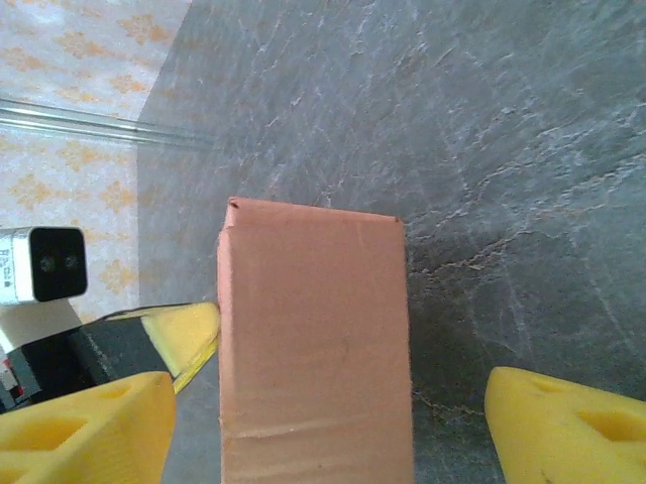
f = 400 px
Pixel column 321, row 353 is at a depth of 0.090 m.
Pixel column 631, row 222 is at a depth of 0.096 m.
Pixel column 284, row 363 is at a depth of 0.089 m.
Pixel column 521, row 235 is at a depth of 0.119 m.
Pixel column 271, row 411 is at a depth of 0.087 m.
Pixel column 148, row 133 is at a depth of 0.611 m.
